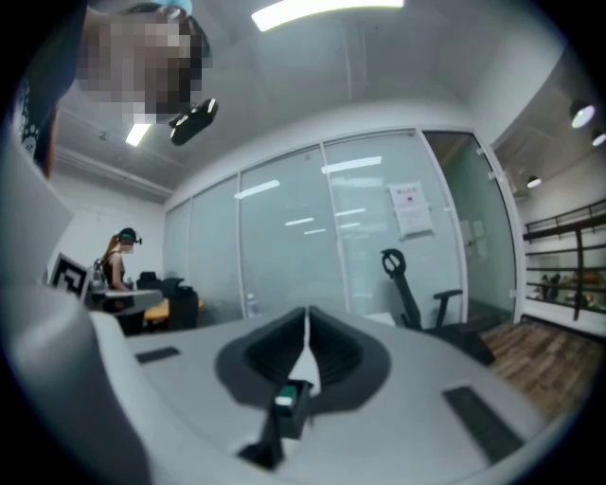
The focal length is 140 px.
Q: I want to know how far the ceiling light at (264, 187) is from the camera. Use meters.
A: The distance between the lens and the ceiling light at (264, 187) is 1.533 meters.
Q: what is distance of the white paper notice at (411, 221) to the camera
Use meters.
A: By my estimate, the white paper notice at (411, 221) is 1.058 meters from the camera.
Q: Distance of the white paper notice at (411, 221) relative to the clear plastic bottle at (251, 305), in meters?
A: A string stretched from the clear plastic bottle at (251, 305) to the white paper notice at (411, 221) would measure 1.367 meters.
